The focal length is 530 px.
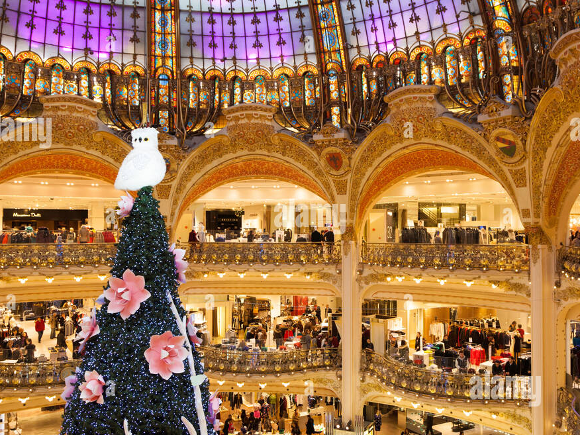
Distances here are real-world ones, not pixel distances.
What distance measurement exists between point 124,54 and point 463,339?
61.1ft

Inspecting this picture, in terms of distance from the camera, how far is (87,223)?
29.4m

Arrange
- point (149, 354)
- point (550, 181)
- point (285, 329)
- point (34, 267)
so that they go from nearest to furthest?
point (149, 354) → point (550, 181) → point (34, 267) → point (285, 329)

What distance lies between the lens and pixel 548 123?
15502 mm

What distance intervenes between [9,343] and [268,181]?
13.9 metres

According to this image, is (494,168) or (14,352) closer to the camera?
(494,168)

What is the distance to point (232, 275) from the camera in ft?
76.0

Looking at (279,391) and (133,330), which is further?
(279,391)

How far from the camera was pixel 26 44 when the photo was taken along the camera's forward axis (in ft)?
68.4

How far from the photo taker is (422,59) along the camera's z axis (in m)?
19.5

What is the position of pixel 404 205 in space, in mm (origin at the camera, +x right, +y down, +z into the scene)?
(6100, -617, 28121)

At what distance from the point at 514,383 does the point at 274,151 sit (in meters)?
12.8

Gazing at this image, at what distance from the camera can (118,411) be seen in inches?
223

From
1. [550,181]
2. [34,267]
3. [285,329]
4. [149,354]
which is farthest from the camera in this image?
[285,329]

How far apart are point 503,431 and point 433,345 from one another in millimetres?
4750

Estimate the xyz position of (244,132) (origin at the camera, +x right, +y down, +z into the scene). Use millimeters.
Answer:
(-1851, -3492, 22259)

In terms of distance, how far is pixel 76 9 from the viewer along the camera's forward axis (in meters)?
21.0

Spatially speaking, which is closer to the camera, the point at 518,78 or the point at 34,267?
the point at 518,78

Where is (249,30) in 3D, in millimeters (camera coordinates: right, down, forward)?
(-1645, -7633, 22347)

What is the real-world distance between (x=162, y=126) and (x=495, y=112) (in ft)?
42.7

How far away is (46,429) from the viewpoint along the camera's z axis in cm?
2378

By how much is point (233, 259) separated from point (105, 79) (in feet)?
29.0

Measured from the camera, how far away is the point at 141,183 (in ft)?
21.7
